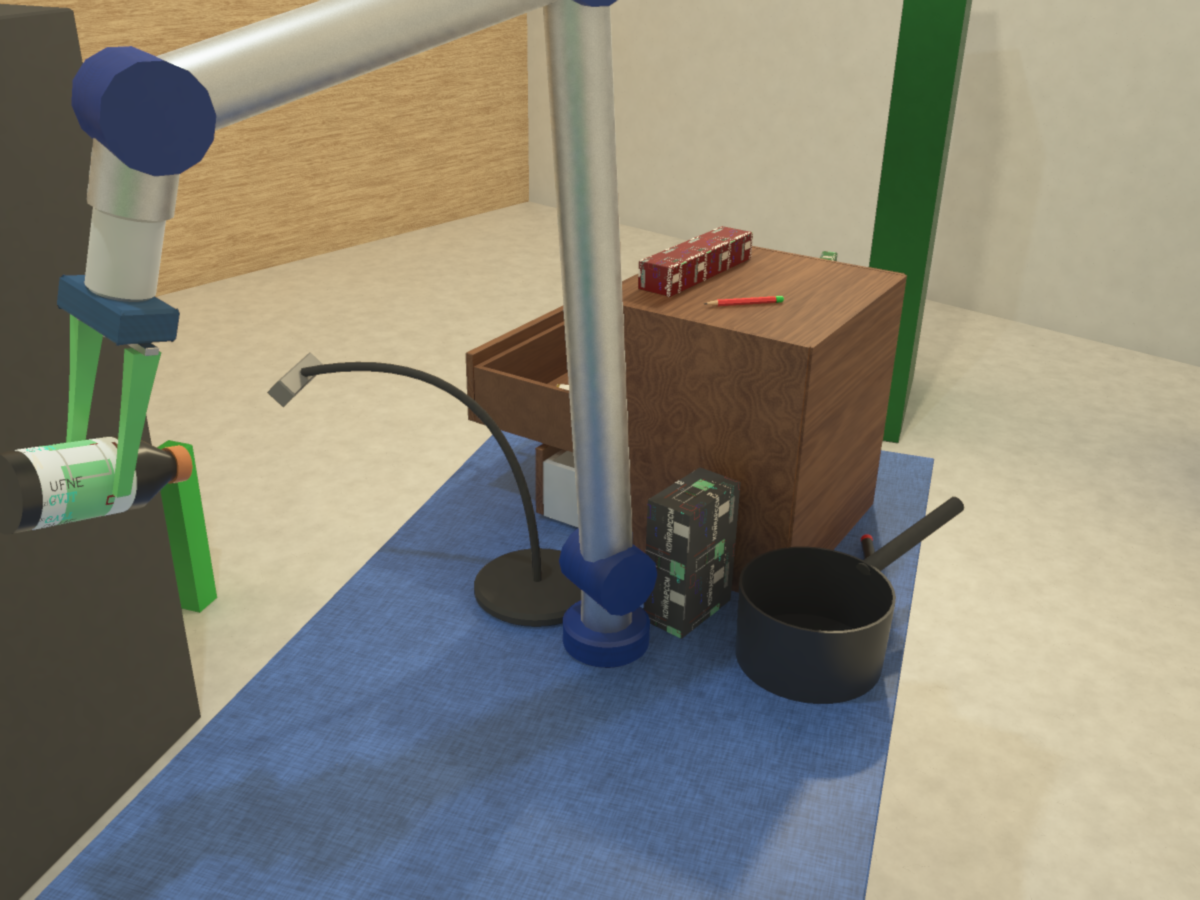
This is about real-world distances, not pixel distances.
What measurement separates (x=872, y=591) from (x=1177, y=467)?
2536 millimetres

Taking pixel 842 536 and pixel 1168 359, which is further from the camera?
pixel 1168 359

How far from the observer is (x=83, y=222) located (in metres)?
1.764

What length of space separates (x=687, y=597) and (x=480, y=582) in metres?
0.261

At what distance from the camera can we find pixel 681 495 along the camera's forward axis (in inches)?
49.88

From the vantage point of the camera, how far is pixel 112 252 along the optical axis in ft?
2.589

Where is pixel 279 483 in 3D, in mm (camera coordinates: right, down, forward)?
(-910, 95, 3180)

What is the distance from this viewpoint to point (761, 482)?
51.53 inches

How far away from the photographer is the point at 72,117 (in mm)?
1708

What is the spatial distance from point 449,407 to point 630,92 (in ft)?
7.935

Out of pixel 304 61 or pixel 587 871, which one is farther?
pixel 587 871

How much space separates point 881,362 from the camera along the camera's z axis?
1449mm

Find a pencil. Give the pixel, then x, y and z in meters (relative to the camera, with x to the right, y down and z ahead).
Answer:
[747, 301], at (0.175, -0.176, 1.328)

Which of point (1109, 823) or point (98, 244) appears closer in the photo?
point (98, 244)

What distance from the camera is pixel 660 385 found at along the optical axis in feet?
4.380

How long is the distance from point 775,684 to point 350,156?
440.1cm

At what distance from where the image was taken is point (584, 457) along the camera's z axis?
115.0cm

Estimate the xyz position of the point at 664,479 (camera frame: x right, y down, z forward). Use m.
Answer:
(0.080, 0.036, 1.385)

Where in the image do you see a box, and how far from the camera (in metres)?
[694, 261], 1.375 metres
